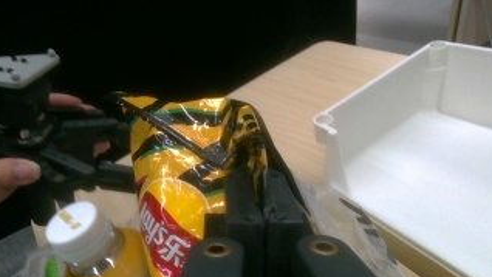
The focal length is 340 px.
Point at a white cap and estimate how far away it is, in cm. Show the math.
Position in the image: (78, 229)
Endpoints: (58, 256), (101, 212)
Size in the image = sqrt((101 - 58)^2 + (256 - 212)^2) = 62 px
True size: about 3.1 cm
Distance from the camera = focal length * true size / size in the image = 340 * 3.1 / 62 = 17.0 cm
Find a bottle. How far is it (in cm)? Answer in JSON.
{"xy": [101, 253], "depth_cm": 17.7}
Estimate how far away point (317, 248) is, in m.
0.075
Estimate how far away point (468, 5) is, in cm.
135.3
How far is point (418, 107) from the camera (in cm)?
39.9
